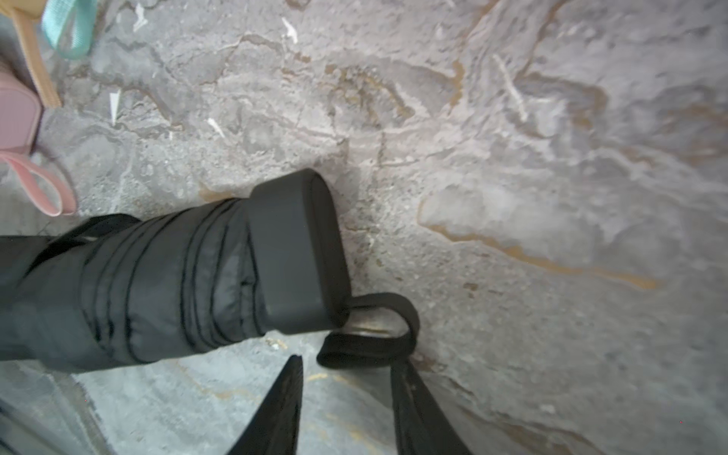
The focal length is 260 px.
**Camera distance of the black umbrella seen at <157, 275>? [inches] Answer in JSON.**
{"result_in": 3.9}

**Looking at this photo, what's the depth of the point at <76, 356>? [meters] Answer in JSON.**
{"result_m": 0.114}

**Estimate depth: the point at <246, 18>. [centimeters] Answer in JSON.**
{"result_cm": 11.9}

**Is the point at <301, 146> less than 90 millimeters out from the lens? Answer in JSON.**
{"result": false}

